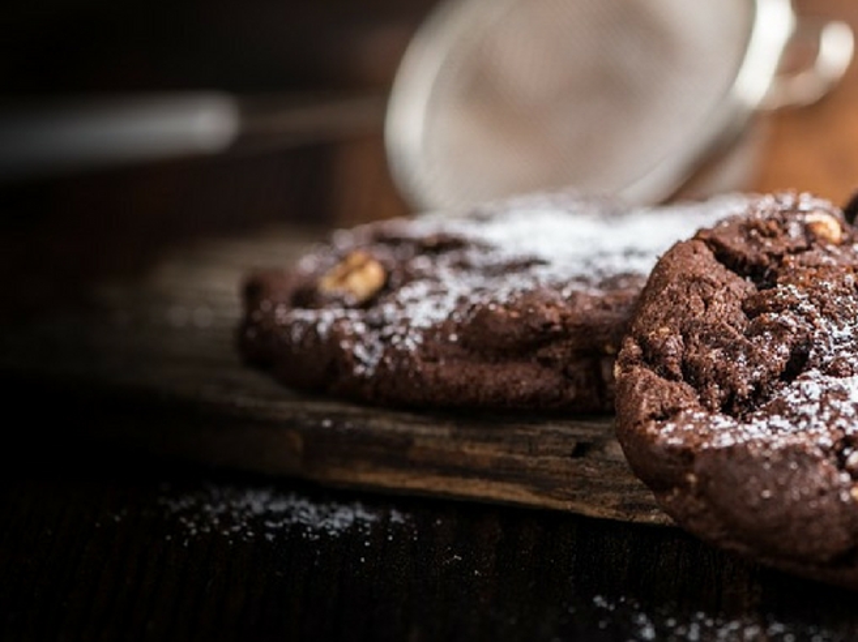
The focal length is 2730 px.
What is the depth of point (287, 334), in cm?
36.9
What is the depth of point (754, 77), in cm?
48.4
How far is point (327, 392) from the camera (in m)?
0.365
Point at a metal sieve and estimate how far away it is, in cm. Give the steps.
Position in the image: (605, 56)
Edges: (385, 125), (842, 24)
Apparent size = √((842 - 385)² + (125 - 24)²) = 468 px
True size ≈ 8.8 cm
Depth = focal length · true size / apparent size = 2730 · 8.8 / 468 = 51.3 cm
